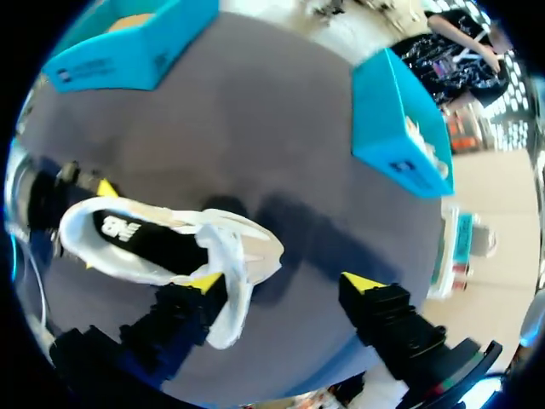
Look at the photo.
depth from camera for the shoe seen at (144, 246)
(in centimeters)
Depth: 18.1 cm.
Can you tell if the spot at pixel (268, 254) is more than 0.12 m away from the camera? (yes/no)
yes
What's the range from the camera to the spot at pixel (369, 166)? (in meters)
0.375 m.
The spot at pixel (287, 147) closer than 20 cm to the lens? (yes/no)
no
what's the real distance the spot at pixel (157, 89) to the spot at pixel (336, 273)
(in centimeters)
Best guess: 48.1 cm.
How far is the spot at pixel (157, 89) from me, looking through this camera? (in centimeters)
Maybe 19.7 cm.
